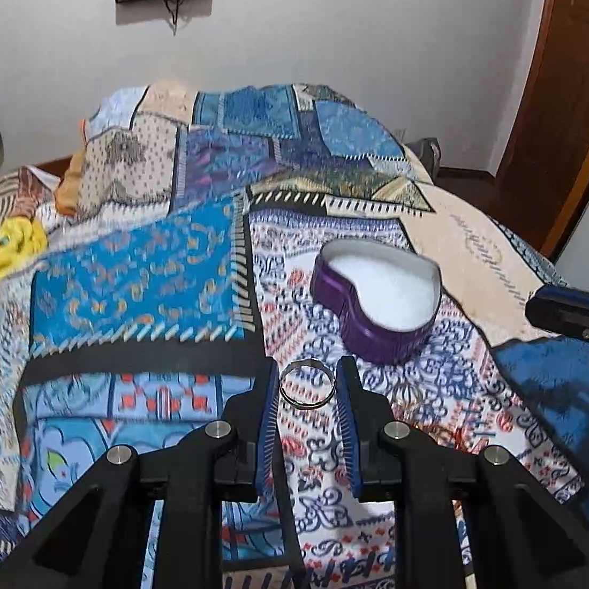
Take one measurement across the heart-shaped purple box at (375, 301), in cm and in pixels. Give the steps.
True size ≈ 9.3 cm
Edges: (311, 280), (434, 321)
Apparent size = √((434 - 311)² + (321 - 280)²) = 130 px
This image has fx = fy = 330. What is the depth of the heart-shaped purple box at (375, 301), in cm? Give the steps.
Depth = focal length × true size / apparent size = 330 × 9.3 / 130 = 23.6 cm
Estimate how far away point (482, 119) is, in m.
1.743
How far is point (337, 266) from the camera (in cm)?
24.9
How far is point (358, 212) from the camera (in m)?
0.360
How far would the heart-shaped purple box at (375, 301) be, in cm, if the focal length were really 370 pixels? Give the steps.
Depth = focal length × true size / apparent size = 370 × 9.3 / 130 = 26.5 cm
